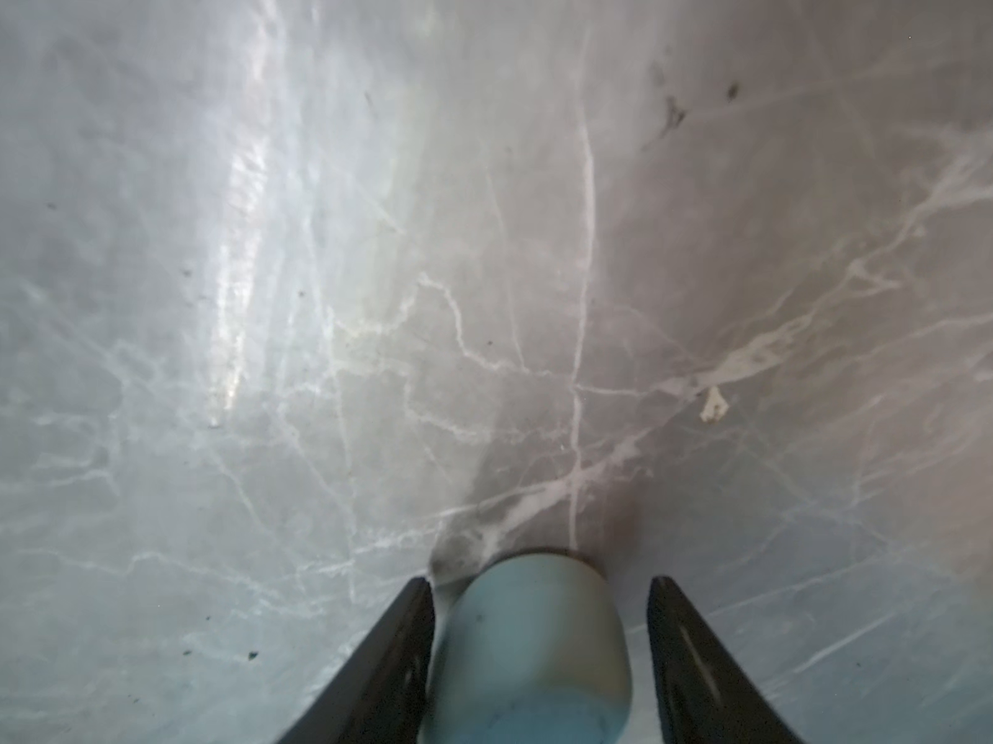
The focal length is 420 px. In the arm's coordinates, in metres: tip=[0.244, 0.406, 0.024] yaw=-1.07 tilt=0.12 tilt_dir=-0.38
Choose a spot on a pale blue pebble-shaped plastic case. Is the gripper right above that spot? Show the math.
Pale blue pebble-shaped plastic case: at (532, 650)
Where the gripper would land: (535, 598)
Error right in the picture ≈ -0.002 m
Error up in the picture ≈ 0.006 m, after correcting for the viewing angle (in raw pixels, the point is below the landing spot)
Picture right, in the arm's axes = (cos(yaw), sin(yaw)) = (cos(-1.07), sin(-1.07)) = (0.480, -0.877)
Picture up, in the arm's axes = (-sin(yaw), cos(yaw)) = (0.877, 0.480)
Move = error right × picture right + error up × picture up = -0.002 × (0.480, -0.877) + 0.006 × (0.877, 0.480) = (0.004, 0.005) m
Goal = tip + move = (0.244, 0.406) + (0.004, 0.005) = (0.248, 0.411) m
Distance to move = √(0.004² + 0.005²) = 0.006 m
Lined up (within 0.02 m)? 0.006 < 0.02, so yes
